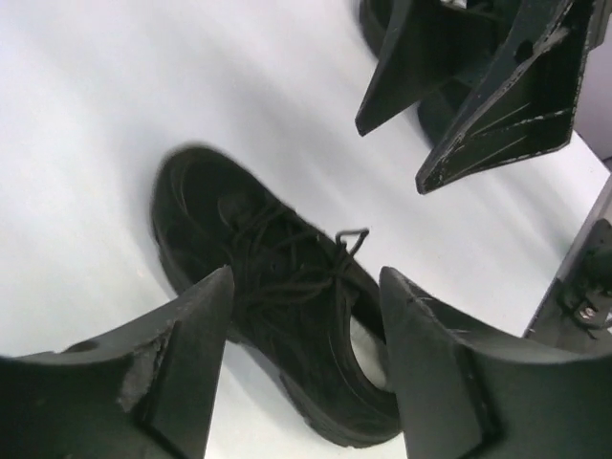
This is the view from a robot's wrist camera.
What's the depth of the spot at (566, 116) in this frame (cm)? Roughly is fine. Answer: Roughly 18 centimeters from the viewpoint.
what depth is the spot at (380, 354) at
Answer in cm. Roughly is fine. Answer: 30 centimeters.
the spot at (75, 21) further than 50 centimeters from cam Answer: No.
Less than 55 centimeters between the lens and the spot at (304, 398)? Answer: Yes.
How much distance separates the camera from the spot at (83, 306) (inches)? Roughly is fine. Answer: The camera is 11 inches from the spot at (83, 306).
